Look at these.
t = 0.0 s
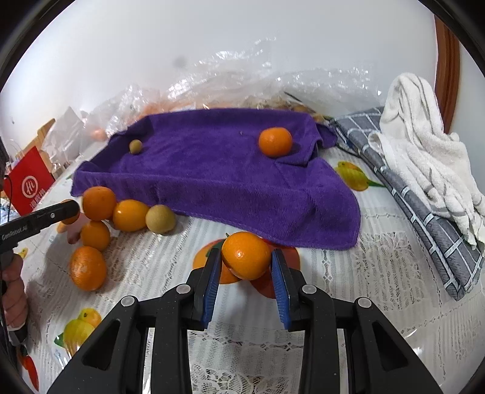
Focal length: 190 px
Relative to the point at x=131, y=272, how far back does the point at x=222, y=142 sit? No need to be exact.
13 cm

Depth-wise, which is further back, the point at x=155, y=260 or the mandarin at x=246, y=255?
the point at x=155, y=260

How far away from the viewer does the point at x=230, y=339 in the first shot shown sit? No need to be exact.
10 cm

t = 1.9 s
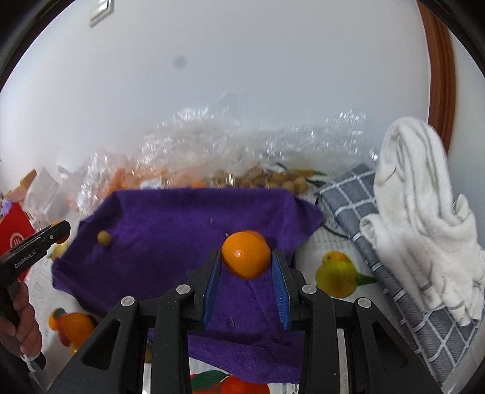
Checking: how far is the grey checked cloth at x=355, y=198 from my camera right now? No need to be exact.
22 cm

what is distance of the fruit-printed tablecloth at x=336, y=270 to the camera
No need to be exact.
19 cm

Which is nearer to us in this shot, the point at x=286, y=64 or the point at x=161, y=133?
the point at x=286, y=64

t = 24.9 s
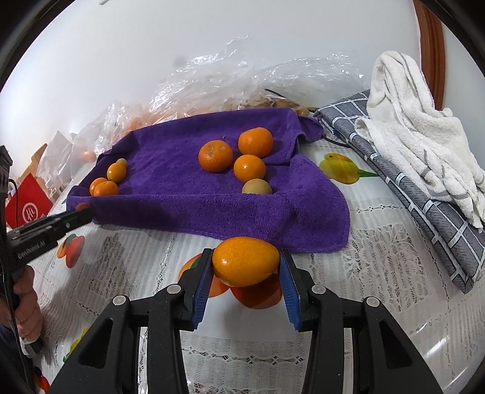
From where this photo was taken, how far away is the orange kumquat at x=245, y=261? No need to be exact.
10 cm

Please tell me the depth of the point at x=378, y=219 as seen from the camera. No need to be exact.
14 cm

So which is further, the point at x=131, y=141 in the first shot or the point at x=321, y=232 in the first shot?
the point at x=131, y=141 in the first shot

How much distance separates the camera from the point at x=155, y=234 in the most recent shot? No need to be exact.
17 cm

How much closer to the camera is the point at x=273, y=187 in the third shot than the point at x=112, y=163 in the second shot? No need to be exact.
14 cm

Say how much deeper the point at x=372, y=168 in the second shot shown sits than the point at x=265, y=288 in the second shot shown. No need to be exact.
7 cm

